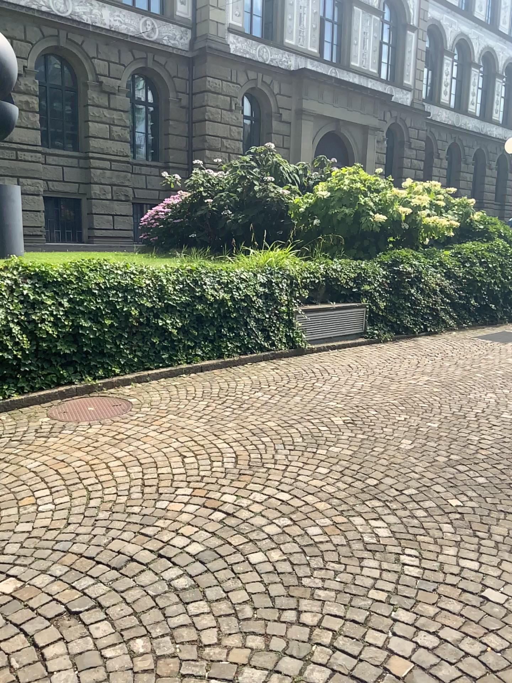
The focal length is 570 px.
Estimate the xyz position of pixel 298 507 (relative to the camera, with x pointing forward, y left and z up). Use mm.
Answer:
(3523, -270, -1068)

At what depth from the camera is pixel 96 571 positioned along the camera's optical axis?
2.79 m

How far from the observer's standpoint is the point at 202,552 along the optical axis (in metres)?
2.97

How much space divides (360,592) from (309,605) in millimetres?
267

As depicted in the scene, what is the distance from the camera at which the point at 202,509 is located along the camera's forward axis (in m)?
3.43

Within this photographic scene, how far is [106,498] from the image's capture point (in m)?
3.53

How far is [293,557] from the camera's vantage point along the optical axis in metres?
2.94

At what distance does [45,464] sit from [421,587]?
8.87ft

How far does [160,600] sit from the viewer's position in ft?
8.46

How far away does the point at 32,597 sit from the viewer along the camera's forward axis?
2.61m

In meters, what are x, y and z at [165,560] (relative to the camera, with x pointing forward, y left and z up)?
(2.88, 0.45, -1.14)

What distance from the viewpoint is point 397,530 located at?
324 cm

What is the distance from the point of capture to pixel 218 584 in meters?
2.70

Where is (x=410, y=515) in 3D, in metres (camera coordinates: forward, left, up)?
(3.45, -0.94, -1.09)
